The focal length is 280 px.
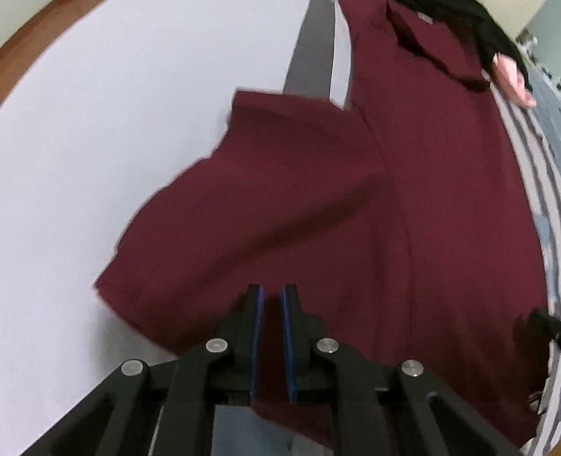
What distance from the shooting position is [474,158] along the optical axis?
0.190m

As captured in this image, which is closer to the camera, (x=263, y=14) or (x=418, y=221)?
(x=418, y=221)

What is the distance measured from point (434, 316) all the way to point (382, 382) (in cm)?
9.1

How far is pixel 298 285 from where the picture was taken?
119 millimetres

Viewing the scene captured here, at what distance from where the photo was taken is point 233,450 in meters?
0.108

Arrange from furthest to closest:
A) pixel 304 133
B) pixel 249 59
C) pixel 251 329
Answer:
pixel 249 59
pixel 304 133
pixel 251 329

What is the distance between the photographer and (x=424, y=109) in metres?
0.195

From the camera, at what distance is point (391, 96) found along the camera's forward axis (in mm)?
189

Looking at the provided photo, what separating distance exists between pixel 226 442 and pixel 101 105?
221 mm

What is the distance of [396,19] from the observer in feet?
0.863

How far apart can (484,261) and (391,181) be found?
0.093 meters

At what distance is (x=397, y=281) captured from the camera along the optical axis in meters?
0.131

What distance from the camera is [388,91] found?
0.627 ft

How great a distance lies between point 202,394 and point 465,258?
16.9 cm

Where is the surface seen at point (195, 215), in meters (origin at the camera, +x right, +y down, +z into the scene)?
(-0.039, -0.005, 0.121)

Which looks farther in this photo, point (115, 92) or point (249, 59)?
point (249, 59)

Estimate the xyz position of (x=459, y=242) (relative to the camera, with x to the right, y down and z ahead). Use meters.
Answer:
(0.117, 0.010, 0.153)

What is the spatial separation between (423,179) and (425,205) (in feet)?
0.066

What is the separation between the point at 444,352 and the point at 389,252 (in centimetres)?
6.9

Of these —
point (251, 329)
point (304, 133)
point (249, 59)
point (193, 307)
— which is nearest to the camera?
point (251, 329)

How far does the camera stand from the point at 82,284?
0.371ft

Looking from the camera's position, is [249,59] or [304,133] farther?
[249,59]

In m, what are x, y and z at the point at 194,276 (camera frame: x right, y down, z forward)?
(-0.036, 0.020, 0.110)
